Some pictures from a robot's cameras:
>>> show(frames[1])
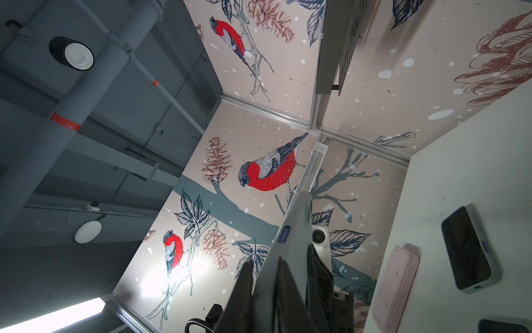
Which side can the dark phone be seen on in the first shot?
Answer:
Right
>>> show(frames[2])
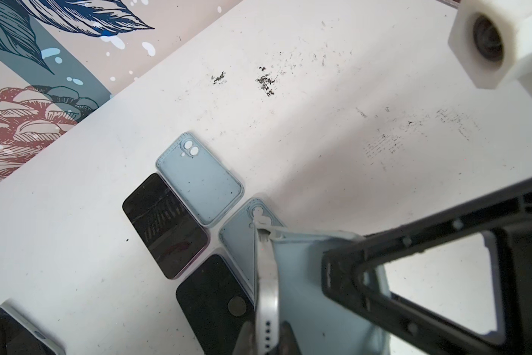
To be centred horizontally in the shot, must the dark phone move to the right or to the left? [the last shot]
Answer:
Right
